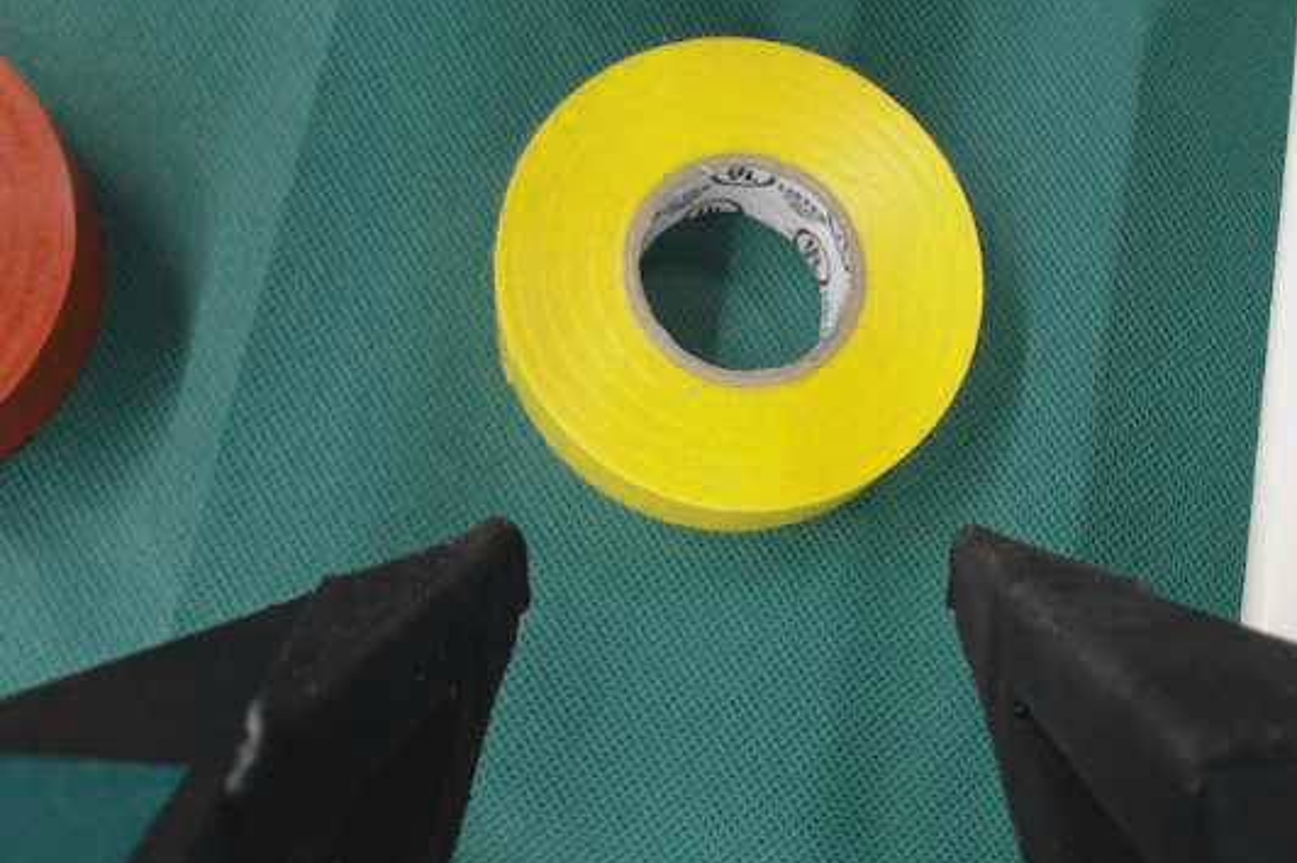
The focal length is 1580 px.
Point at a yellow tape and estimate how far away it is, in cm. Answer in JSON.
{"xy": [700, 125], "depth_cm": 23.8}
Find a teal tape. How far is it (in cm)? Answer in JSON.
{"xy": [74, 815], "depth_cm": 8.2}
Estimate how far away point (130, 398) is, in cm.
23.5
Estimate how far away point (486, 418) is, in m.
0.24
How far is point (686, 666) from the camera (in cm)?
24.2
